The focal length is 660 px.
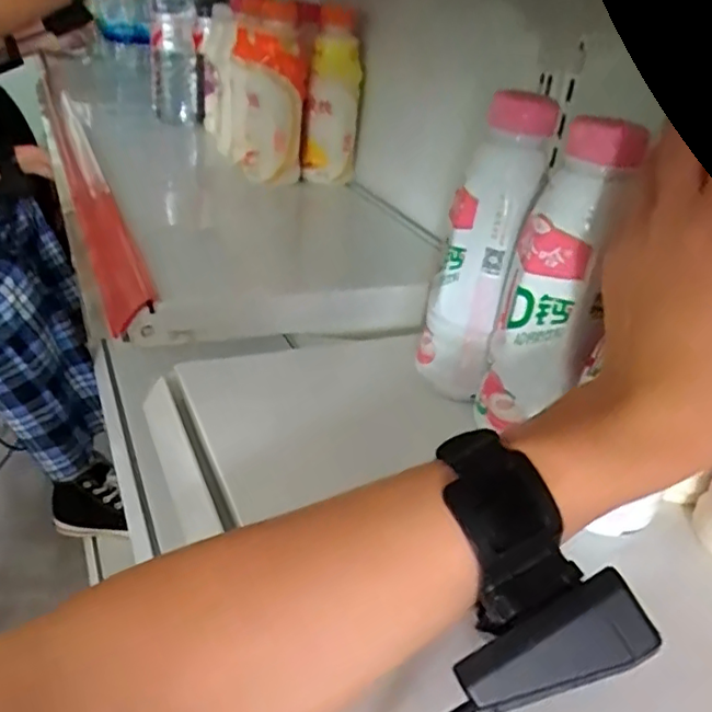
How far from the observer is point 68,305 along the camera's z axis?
1226mm

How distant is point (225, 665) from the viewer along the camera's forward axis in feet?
0.742

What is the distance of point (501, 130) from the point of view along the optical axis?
1.230 feet

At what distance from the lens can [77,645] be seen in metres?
0.223

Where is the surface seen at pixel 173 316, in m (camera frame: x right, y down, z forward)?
(-0.132, -0.029, 0.476)

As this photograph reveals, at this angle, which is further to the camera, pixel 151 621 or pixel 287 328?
pixel 287 328

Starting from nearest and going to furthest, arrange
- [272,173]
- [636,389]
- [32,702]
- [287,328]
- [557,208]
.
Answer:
[32,702]
[636,389]
[557,208]
[287,328]
[272,173]

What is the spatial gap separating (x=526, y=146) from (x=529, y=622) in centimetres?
25.9

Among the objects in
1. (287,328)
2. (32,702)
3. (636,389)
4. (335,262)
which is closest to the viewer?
(32,702)

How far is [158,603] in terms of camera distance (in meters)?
0.235

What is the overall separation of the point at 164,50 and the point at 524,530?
0.854m

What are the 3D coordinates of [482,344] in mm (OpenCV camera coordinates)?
(81, -7, 424)

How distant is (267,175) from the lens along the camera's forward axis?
747 millimetres

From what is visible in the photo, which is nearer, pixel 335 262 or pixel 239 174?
pixel 239 174

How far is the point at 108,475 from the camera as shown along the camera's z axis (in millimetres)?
1079

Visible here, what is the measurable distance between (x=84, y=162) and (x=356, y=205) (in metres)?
0.446

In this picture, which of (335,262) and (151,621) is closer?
(151,621)

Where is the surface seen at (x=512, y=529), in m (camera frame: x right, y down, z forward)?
(0.055, 0.061, 0.232)

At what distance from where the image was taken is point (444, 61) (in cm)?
77.6

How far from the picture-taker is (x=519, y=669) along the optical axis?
22.9 centimetres

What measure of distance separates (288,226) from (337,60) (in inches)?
7.38

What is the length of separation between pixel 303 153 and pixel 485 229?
423 mm

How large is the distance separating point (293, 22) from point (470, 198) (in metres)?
0.415
